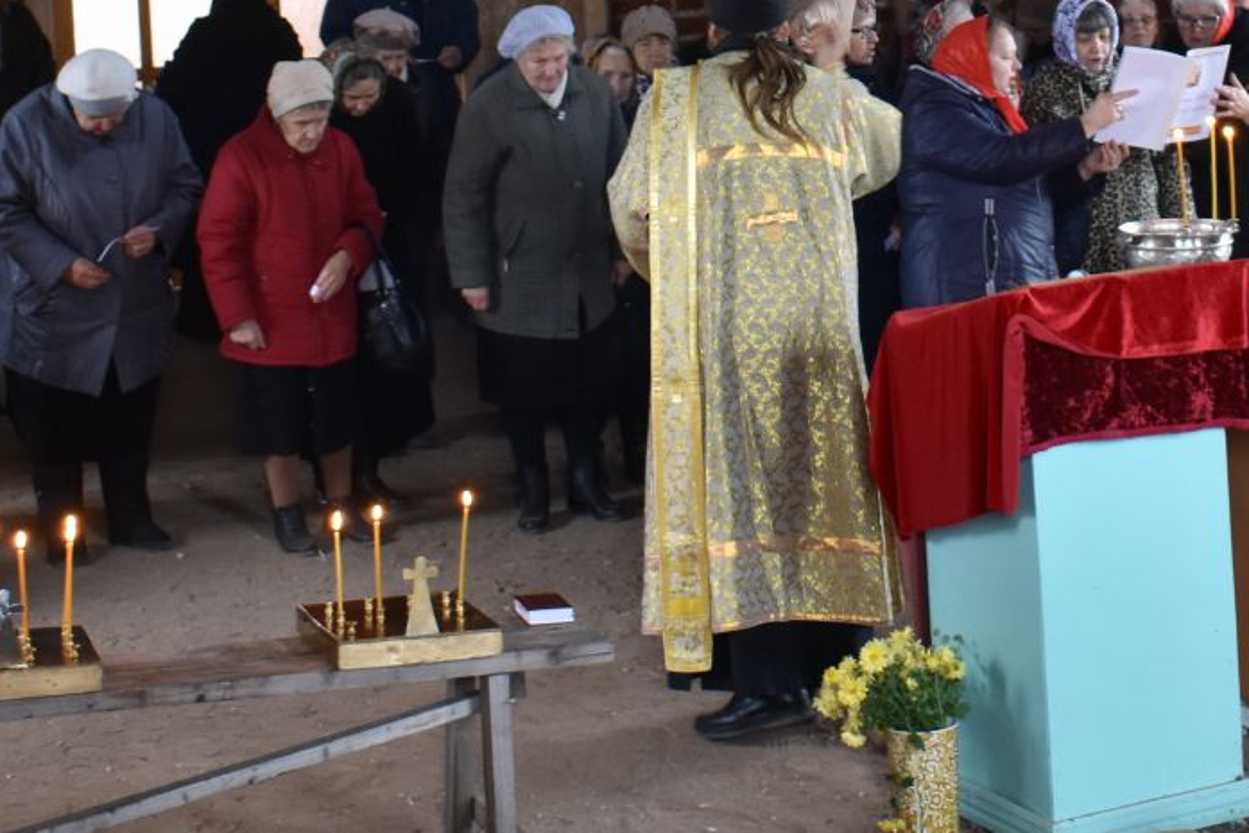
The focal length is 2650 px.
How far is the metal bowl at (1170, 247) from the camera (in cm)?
546.5
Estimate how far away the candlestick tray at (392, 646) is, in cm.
467.6
